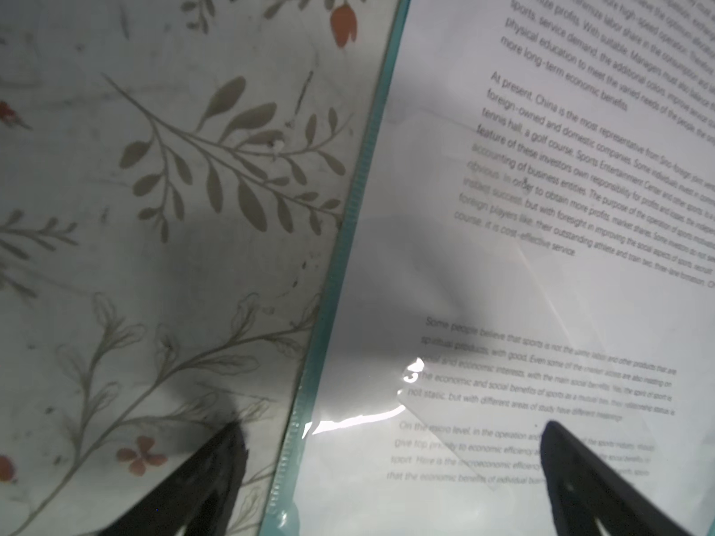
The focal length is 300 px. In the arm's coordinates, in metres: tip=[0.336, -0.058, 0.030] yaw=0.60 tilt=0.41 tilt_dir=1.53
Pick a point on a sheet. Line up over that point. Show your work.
Sheet: at (583, 269)
Where the gripper would land: (377, 411)
Error right in the image ≈ 0.086 m
Error up in the image ≈ 0.046 m
Image right, in the arm's axes = (cos(yaw), sin(yaw)) = (cos(0.60), sin(0.60)) = (0.825, 0.565)
Image up, in the arm's axes = (-sin(yaw), cos(yaw)) = (-0.565, 0.825)
Move = error right × image right + error up × image up = 0.086 × (0.825, 0.565) + 0.046 × (-0.565, 0.825) = (0.045, 0.087) m
Goal = tip + move = (0.336, -0.058) + (0.045, 0.087) = (0.381, 0.029) m
Distance to move = √(0.045² + 0.087²) = 0.098 m
Lined up already (within 0.02 m)? 0.098 ≥ 0.02, so no
